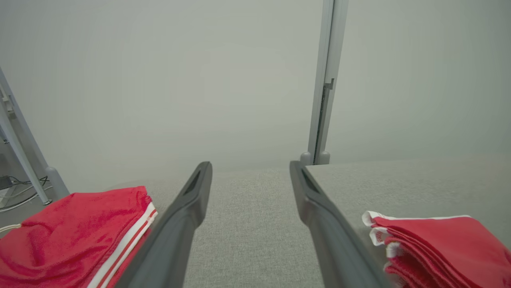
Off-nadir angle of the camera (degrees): 70
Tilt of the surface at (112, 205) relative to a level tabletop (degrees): 29
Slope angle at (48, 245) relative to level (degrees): 16
